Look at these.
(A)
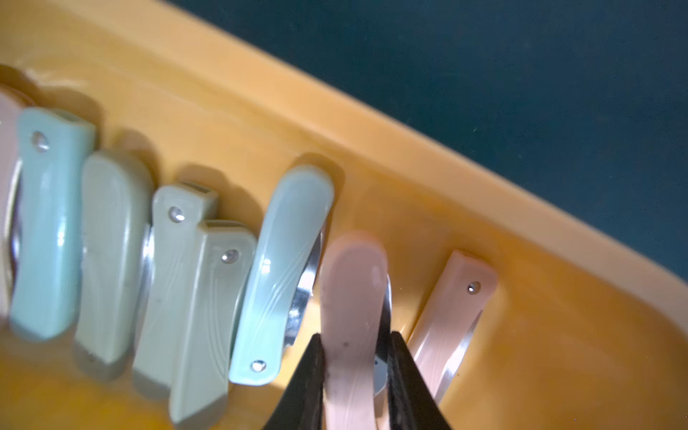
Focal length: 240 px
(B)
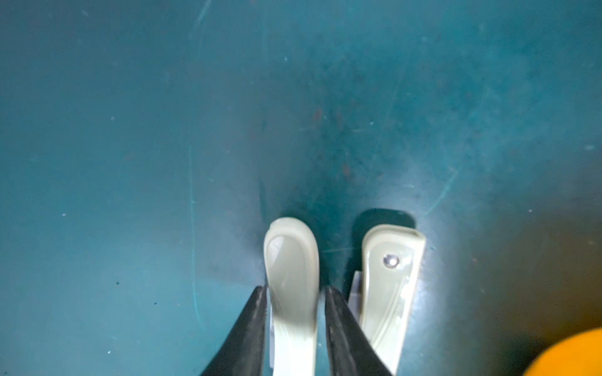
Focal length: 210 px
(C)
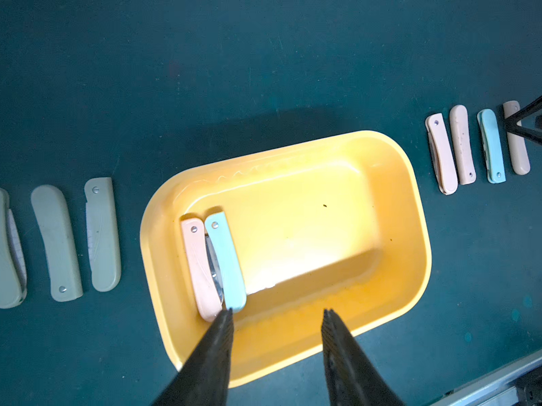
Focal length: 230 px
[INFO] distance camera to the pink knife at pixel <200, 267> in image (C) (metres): 0.226
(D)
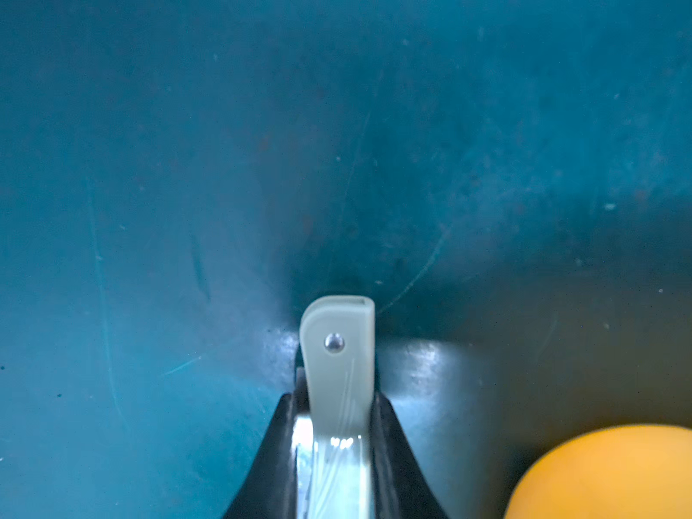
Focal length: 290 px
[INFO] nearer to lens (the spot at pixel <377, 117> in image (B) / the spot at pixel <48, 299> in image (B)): spot at pixel <377, 117> in image (B)
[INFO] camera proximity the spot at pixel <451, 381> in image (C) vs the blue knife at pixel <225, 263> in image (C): blue knife at pixel <225, 263> in image (C)
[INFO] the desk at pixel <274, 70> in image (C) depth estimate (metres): 0.252
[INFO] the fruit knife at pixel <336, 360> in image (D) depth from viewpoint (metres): 0.083
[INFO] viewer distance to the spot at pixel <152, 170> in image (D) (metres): 0.081
